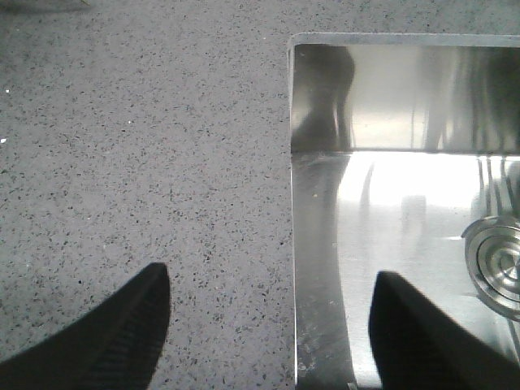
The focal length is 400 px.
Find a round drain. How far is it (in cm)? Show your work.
Pixel: (491, 237)
Edge pixels: (491, 217), (491, 307)
Span in pixels = 307 - 217 = 90 px
True span ≈ 11.8 cm
Distance from the camera = focal length * true span / span in pixels = 400 * 11.8 / 90 = 52.4 cm
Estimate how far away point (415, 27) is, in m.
0.405
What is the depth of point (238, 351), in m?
0.255
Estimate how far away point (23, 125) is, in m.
0.345
